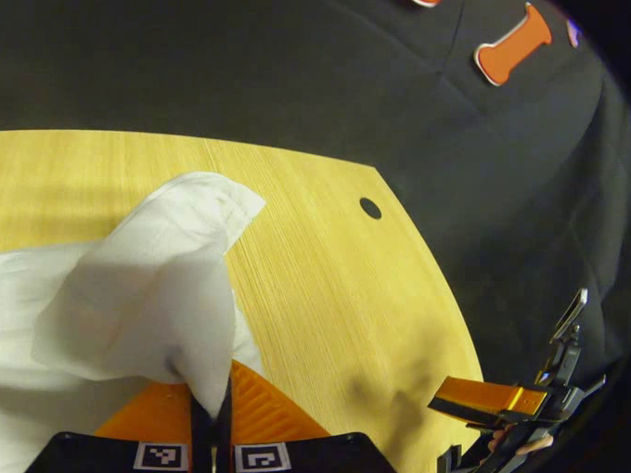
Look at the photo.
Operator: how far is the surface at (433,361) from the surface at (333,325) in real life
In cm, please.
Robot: 22.3cm
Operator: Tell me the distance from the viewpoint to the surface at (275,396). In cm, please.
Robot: 10.0cm
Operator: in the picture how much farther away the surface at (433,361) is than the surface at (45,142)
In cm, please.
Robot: 18.6cm
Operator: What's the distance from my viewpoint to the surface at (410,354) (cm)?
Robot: 38.4cm
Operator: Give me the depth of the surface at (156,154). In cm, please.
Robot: 31.2cm
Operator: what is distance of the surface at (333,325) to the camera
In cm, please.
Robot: 32.5cm
